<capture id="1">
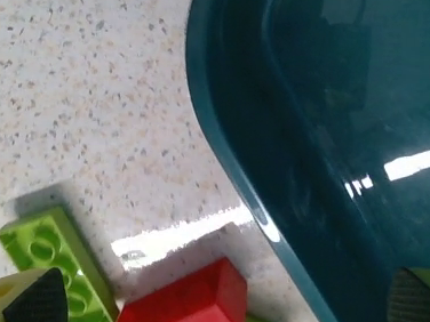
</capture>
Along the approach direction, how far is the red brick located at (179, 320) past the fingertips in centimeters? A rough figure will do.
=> 6 centimetres
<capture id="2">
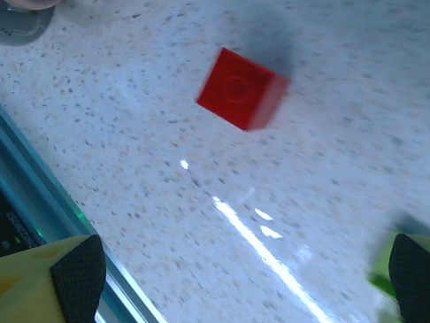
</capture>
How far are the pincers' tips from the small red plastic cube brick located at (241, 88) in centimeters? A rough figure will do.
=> 9 centimetres
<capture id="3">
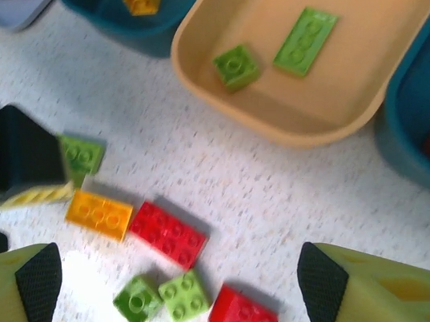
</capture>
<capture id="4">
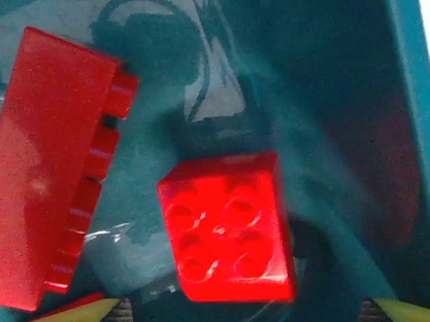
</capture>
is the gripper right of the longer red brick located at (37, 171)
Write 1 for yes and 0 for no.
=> 1
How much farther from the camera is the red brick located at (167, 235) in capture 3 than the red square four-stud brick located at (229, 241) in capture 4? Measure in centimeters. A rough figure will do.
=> 16 centimetres
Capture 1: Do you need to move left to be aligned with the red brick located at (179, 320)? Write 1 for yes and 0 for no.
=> 1
